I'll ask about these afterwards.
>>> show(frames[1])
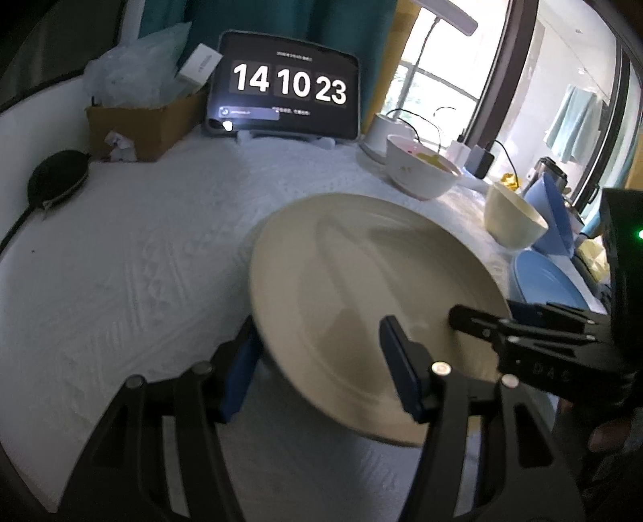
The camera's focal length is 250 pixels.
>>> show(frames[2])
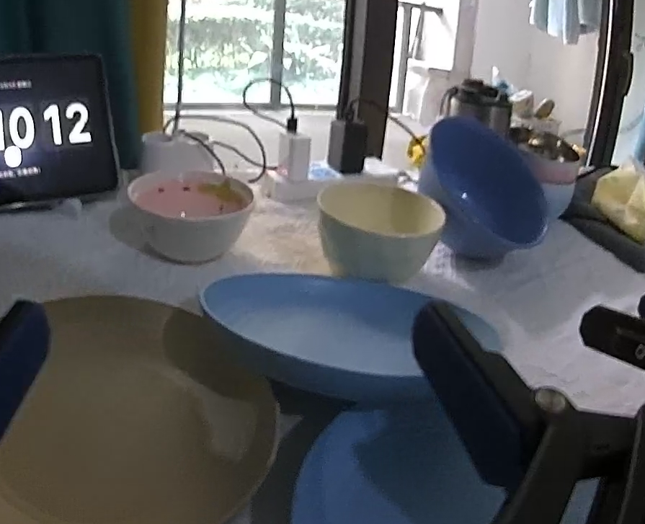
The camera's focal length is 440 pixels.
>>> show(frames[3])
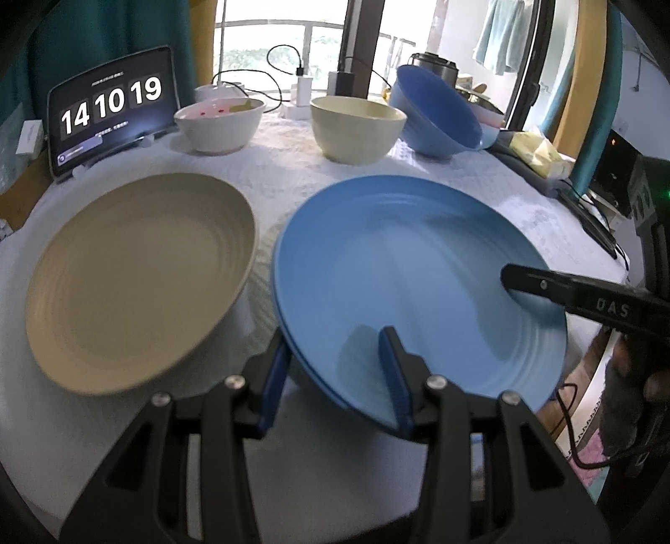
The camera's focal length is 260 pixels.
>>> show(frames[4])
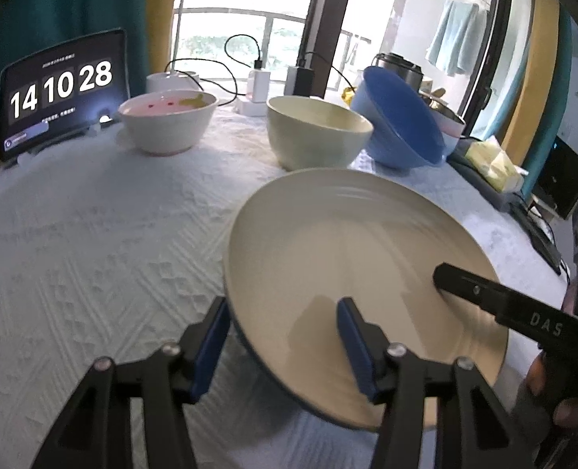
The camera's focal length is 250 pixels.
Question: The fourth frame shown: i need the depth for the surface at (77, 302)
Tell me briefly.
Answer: About 10.5 cm from the camera.

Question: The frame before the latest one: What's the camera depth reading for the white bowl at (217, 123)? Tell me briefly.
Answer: Looks like 22.6 cm.

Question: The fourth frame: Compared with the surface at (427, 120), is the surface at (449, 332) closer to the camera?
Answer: yes

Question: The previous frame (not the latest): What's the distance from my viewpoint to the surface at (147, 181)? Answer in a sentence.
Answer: The camera is 17.8 cm from the surface at (147, 181).

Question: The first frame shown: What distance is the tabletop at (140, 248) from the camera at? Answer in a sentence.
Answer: I'd estimate 13.8 cm.

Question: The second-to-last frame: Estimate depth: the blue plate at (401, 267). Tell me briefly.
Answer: 17.5 cm or so.

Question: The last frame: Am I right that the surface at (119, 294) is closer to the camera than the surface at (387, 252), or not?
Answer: yes

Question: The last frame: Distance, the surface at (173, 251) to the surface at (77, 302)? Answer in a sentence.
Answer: That's roughly 7.8 cm.

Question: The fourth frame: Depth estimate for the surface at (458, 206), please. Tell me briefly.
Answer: Depth: 29.2 cm.

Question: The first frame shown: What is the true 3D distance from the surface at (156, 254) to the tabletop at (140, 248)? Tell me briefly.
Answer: Around 1.6 cm, point to point.

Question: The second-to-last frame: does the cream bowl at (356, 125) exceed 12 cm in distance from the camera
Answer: yes

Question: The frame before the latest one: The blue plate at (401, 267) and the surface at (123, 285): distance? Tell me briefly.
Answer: Looks like 19.6 cm.

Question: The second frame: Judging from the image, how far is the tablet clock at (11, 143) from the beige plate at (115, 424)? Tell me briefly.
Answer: About 34.4 cm, straight-line.

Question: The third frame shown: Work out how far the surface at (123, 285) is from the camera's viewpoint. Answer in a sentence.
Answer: The depth is 13.3 cm.

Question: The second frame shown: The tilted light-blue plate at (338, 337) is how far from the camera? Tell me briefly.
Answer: Close to 33.3 cm.

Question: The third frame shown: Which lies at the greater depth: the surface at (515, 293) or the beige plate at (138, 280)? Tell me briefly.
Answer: the surface at (515, 293)

